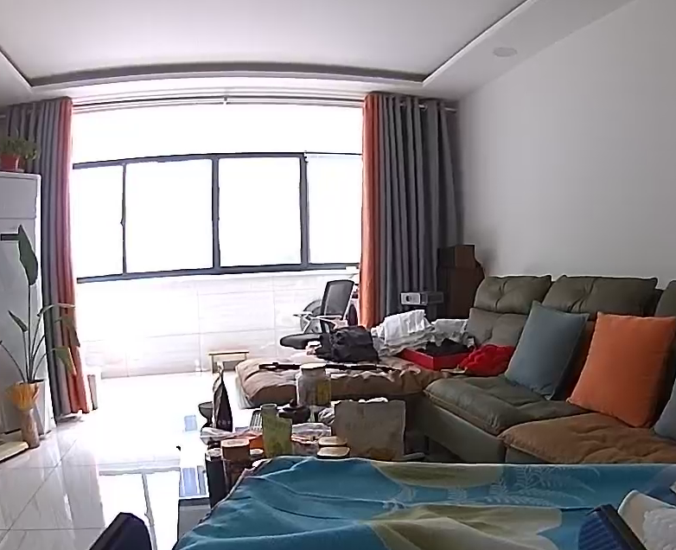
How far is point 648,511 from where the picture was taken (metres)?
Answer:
0.25 m
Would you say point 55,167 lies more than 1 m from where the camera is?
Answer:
yep
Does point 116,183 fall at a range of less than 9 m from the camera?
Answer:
yep
